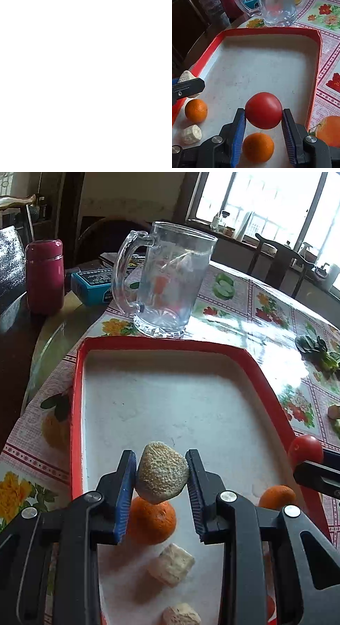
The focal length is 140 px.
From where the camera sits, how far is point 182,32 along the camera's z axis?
3.295ft

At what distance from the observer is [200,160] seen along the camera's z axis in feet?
0.21

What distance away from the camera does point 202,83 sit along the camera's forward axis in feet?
0.58

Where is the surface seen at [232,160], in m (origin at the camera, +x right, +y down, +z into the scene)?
(-0.013, 0.043, 0.071)

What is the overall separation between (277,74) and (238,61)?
0.08 meters

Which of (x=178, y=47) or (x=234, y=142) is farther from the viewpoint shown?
(x=178, y=47)

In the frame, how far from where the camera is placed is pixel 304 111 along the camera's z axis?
0.17 metres

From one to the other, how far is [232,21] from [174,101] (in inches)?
15.29

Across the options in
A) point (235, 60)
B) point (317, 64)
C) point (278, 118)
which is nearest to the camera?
point (278, 118)

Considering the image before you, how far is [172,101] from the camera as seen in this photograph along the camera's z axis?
0.435 feet

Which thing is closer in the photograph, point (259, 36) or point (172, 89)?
point (172, 89)

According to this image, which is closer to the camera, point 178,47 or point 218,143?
point 218,143

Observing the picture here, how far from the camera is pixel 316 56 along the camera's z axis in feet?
0.66

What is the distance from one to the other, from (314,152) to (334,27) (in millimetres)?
260

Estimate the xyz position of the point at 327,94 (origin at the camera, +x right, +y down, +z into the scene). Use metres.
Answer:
(0.096, 0.015, 0.175)

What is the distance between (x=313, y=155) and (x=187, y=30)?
120.7cm

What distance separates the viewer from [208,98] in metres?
0.23

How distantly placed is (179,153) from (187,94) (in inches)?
4.03

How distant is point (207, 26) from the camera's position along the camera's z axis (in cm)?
63.8

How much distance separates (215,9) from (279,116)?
68.3 centimetres

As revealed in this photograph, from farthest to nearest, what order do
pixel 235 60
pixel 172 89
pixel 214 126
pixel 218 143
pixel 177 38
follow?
pixel 177 38 > pixel 235 60 > pixel 214 126 > pixel 172 89 > pixel 218 143

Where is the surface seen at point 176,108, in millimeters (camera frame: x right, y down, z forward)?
(-138, 44, 218)

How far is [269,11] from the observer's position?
0.27 metres
